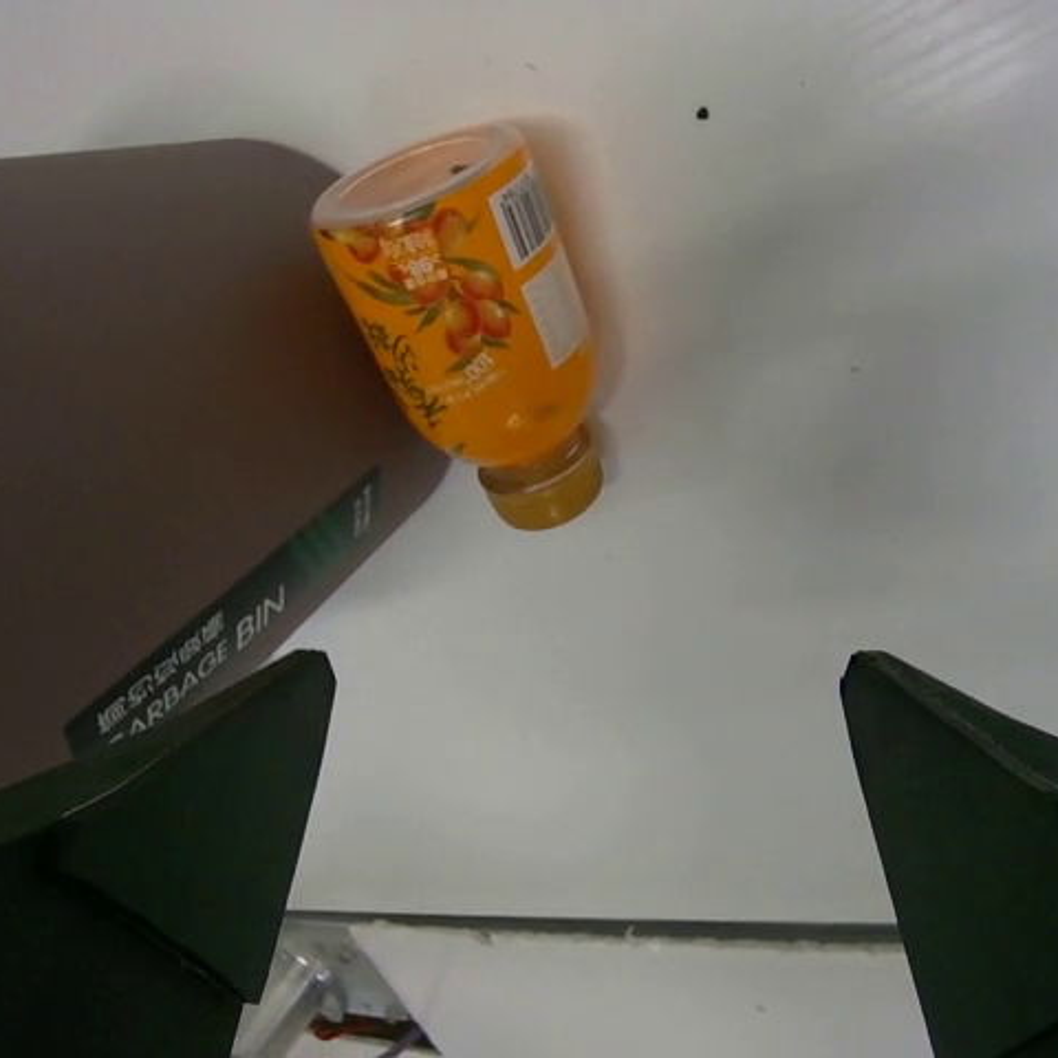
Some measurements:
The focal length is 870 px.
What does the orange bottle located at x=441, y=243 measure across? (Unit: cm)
6.0

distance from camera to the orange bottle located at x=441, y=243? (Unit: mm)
215

